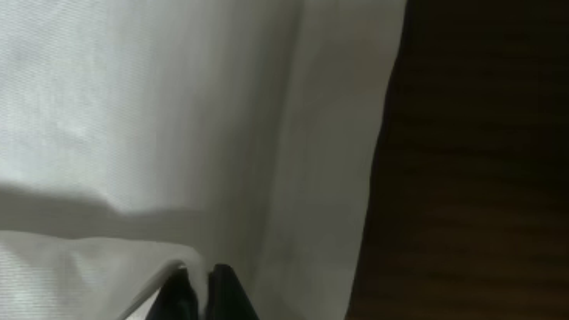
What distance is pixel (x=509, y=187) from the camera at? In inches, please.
4.3

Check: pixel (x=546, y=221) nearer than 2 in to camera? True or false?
false

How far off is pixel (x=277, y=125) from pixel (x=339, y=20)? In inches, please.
1.0

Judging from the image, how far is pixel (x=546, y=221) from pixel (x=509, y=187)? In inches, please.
0.4

